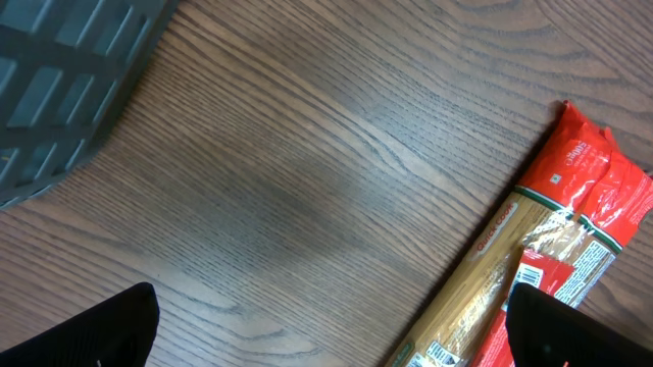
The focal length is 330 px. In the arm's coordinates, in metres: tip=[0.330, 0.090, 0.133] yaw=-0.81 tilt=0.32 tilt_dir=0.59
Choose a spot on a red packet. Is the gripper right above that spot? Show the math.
Red packet: at (543, 271)
Spot straight below the gripper: (315, 204)
Offset right in the image: about 0.142 m
Offset up in the image: about -0.035 m
Image right, in the arm's axes = (cos(yaw), sin(yaw)) = (cos(-0.81), sin(-0.81)) = (0.689, -0.724)
Image up, in the arm's axes = (-sin(yaw), cos(yaw)) = (0.724, 0.689)
Move = offset right * image right + offset up * image up = 0.142 * (0.689, -0.724) + (-0.035) * (0.724, 0.689) = (0.072, -0.127) m
Goal = tip + move = (0.330, 0.090) + (0.072, -0.127) = (0.402, -0.037) m
Distance to move = sqrt(0.072^2 + (-0.127)^2) = 0.146 m
Lined up (within 0.02 m)? 0.146 >= 0.02, so no
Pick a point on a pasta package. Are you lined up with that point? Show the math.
Pasta package: at (576, 205)
Spot straight below the gripper: (315, 204)
Offset right in the image: about 0.166 m
Offset up in the image: about 0.006 m
Image right, in the arm's axes = (cos(yaw), sin(yaw)) = (cos(-0.81), sin(-0.81)) = (0.689, -0.724)
Image up, in the arm's axes = (-sin(yaw), cos(yaw)) = (0.724, 0.689)
Move = offset right * image right + offset up * image up = 0.166 * (0.689, -0.724) + 0.006 * (0.724, 0.689) = (0.119, -0.116) m
Goal = tip + move = (0.330, 0.090) + (0.119, -0.116) = (0.449, -0.026) m
Distance to move = sqrt(0.119^2 + (-0.116)^2) = 0.166 m
Lined up (within 0.02 m)? 0.166 >= 0.02, so no
